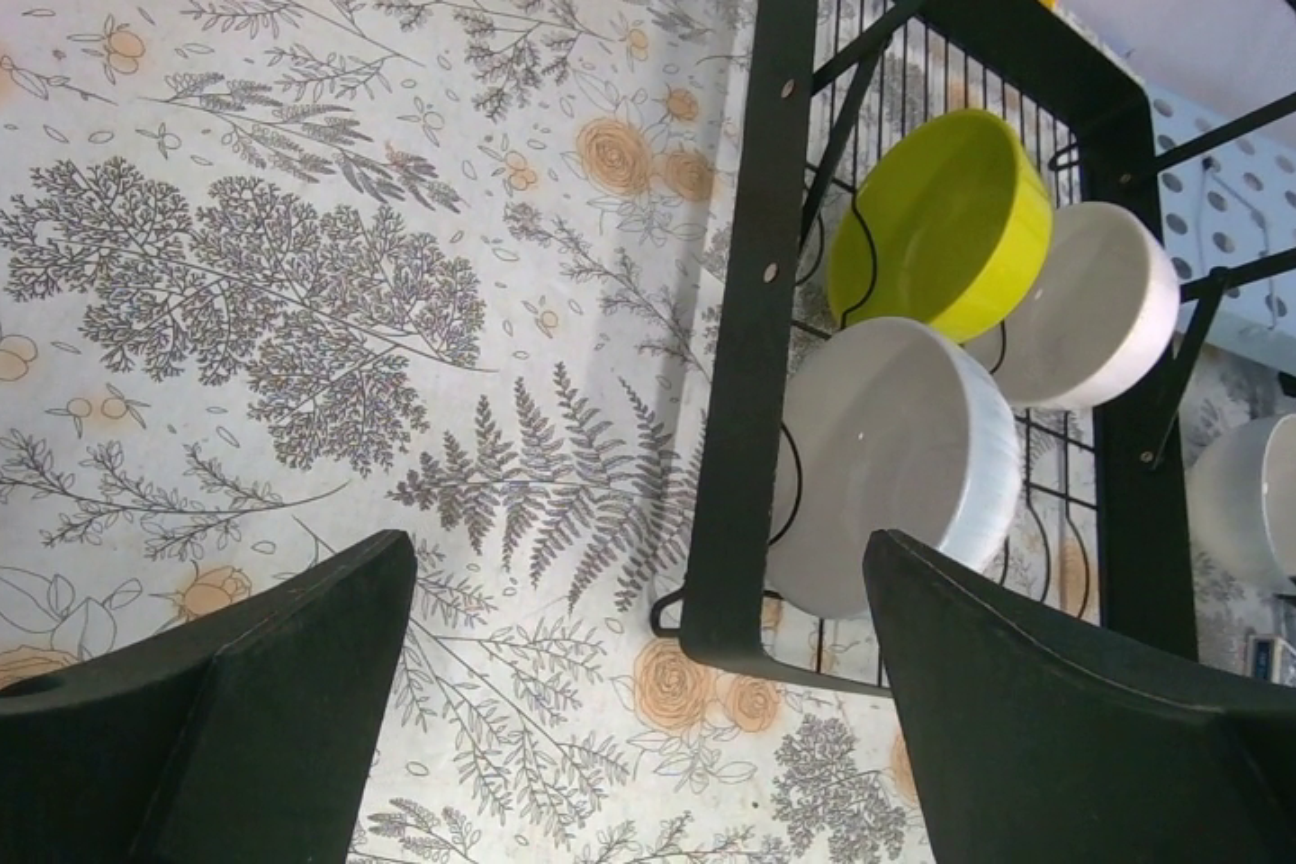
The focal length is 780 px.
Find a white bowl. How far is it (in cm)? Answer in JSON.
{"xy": [1253, 454], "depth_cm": 48.2}
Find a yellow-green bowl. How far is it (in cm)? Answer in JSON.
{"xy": [956, 211], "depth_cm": 36.9}
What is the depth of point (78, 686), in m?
0.072
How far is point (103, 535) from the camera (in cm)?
23.5
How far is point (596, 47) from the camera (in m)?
0.370
